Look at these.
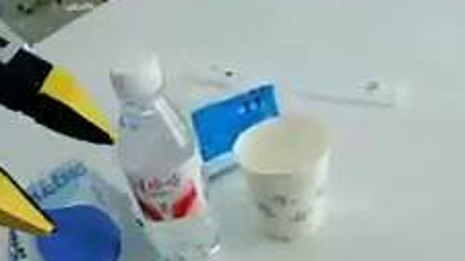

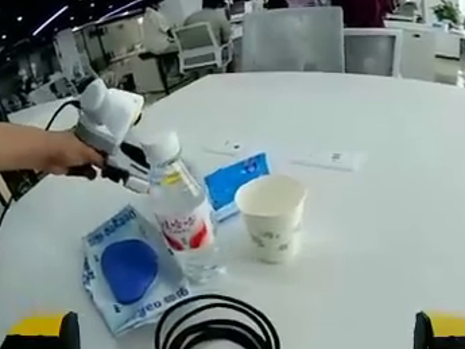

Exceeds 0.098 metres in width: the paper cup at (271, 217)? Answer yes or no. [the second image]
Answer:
no
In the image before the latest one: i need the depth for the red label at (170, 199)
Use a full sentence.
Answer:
The red label at (170, 199) lies at roughly 0.305 metres from the camera.
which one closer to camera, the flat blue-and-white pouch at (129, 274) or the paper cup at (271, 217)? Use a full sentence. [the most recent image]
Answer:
For the flat blue-and-white pouch at (129, 274) versus the paper cup at (271, 217), closer to the camera is the paper cup.
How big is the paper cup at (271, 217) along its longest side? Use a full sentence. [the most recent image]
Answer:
The estimated length of the paper cup at (271, 217) is 0.095 metres.
